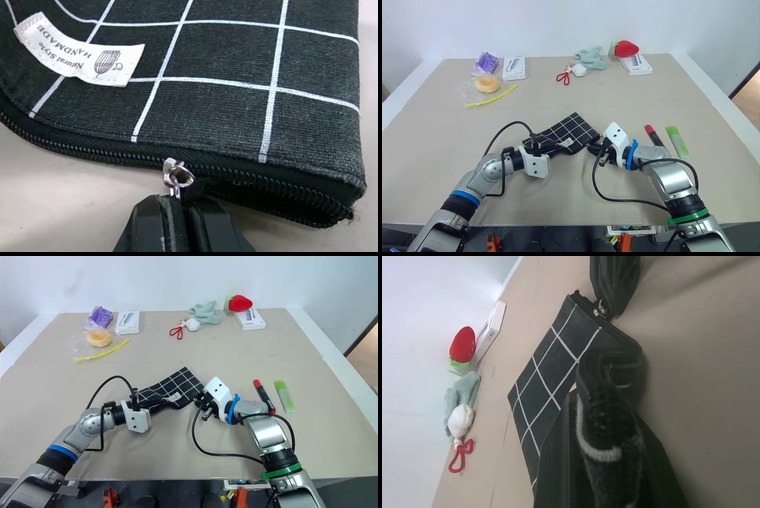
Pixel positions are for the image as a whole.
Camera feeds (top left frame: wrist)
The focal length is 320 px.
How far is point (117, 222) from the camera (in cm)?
10.2
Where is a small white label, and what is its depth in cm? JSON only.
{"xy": [78, 58], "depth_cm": 12.4}
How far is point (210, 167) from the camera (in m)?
0.09
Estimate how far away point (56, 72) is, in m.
0.12
